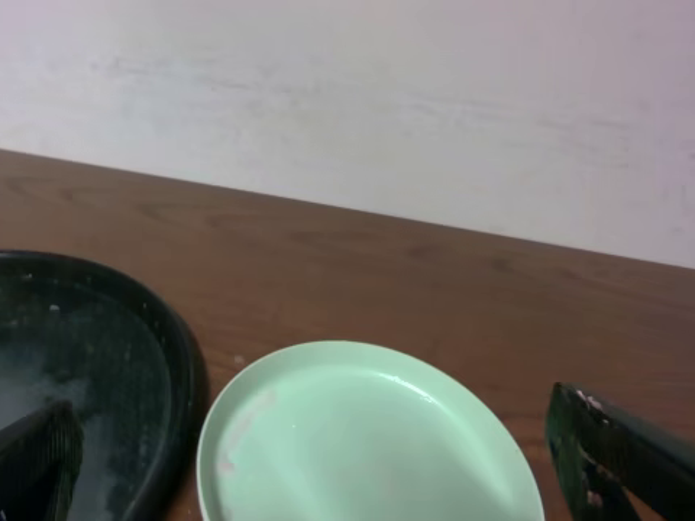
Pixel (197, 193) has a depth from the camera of 61.4 cm.
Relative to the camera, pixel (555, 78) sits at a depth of 53.5 cm.
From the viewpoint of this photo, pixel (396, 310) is 44.6 cm away.
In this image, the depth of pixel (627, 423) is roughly 7.8 cm.
